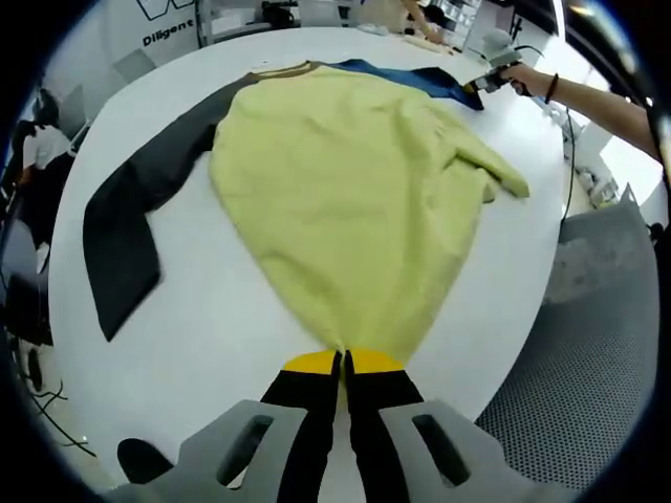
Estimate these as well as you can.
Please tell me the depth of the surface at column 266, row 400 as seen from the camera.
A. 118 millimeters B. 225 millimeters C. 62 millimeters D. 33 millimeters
C.
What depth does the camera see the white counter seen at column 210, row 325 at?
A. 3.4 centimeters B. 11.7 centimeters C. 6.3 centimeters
B.
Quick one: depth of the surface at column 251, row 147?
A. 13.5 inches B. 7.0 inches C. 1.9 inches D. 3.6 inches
B.
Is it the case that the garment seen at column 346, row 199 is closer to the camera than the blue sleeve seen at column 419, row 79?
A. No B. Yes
B.
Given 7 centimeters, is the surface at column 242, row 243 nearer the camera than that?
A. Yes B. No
B.
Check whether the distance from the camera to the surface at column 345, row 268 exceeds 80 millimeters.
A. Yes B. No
A.
